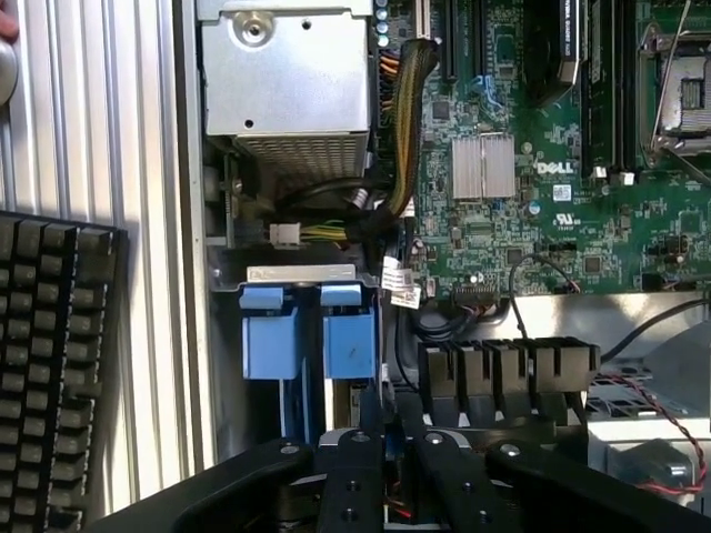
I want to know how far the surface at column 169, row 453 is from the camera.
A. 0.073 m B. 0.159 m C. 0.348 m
C
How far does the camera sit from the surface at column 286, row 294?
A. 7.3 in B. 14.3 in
A
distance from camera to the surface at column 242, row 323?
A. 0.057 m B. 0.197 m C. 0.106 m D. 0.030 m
B
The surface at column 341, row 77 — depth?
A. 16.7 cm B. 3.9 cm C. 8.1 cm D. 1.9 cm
A
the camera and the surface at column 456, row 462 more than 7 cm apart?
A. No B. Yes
B
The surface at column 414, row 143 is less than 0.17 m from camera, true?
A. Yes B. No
B
